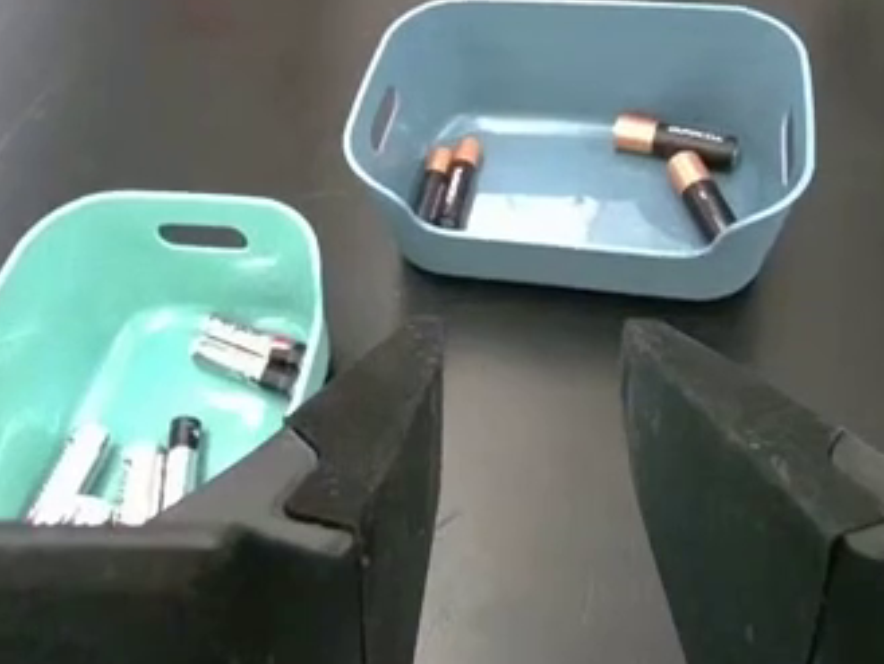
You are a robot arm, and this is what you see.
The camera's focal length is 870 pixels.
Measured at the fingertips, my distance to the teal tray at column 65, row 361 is 0.246 m.
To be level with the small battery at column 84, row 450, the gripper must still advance 0.149 m.
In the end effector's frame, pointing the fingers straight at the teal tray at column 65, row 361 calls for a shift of 0.147 m left and 0.098 m down.
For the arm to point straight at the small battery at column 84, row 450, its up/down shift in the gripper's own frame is 0.118 m down.
